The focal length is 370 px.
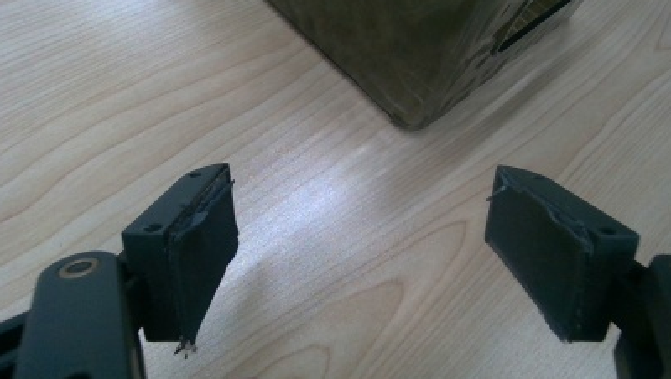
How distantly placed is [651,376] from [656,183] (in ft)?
0.51

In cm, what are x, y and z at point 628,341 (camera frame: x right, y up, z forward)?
(5.5, -2.9, 6.7)

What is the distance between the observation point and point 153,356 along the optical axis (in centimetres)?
12.0

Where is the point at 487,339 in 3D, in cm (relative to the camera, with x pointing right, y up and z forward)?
(5.7, -5.6, 13.5)

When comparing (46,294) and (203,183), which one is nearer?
(46,294)

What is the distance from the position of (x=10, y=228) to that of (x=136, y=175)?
0.04 meters

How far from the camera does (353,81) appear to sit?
0.583ft

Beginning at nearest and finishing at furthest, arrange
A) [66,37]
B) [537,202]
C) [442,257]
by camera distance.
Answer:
[537,202]
[442,257]
[66,37]

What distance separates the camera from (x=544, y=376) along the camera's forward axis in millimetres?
132

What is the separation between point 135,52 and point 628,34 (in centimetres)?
27.6

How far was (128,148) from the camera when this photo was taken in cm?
15.0

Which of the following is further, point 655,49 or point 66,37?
point 655,49

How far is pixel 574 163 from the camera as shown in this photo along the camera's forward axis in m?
0.17

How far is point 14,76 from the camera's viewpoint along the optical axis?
158mm

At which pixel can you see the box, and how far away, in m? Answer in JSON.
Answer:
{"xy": [420, 49], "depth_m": 0.136}

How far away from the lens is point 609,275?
0.237ft

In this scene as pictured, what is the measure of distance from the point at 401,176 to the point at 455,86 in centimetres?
4.3

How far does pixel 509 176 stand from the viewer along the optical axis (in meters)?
0.10
